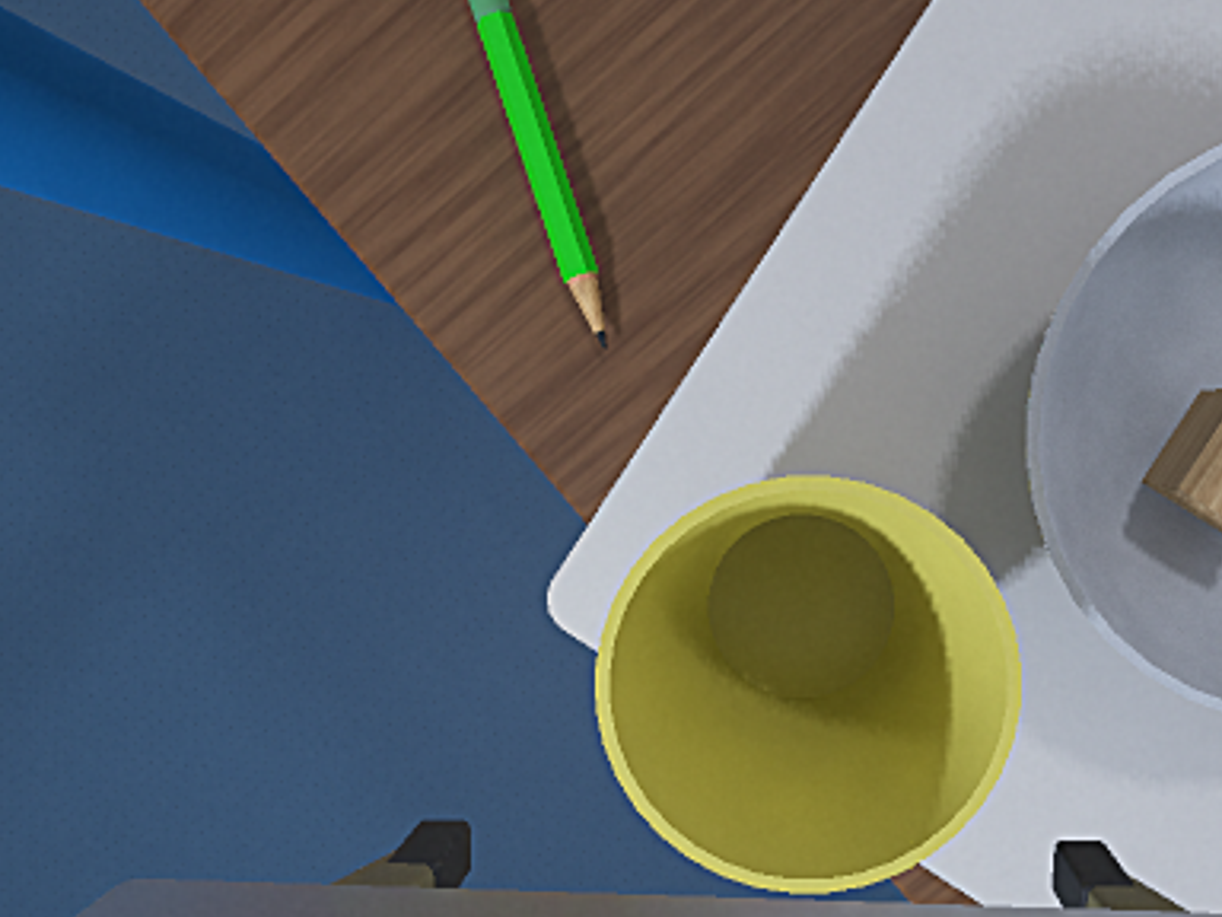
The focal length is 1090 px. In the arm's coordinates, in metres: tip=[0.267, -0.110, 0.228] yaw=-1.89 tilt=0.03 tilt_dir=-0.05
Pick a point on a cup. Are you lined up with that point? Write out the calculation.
Cup: pixel (809, 682)
Spot straight below the gripper: (774, 631)
Gap right in the image ≈ 0.012 m
Gap up in the image ≈ -0.016 m
Image right, in the arm's axes = (cos(yaw), sin(yaw)) = (cos(-1.89), sin(-1.89)) = (-0.314, -0.949)
Image up, in the arm's axes = (-sin(yaw), cos(yaw)) = (0.949, -0.314)
Move = gap right × image right + gap up × image up = 0.012 × (-0.314, -0.949) + (-0.016) × (0.949, -0.314) = (-0.019, -0.006) m
New position = tip + move = (0.267, -0.110) + (-0.019, -0.006) = (0.248, -0.116) m
Distance to move = √((-0.019)² + (-0.006)²) = 0.01992 m
Lined up (within 0.02 m)? 0.01992 < 0.02, so yes
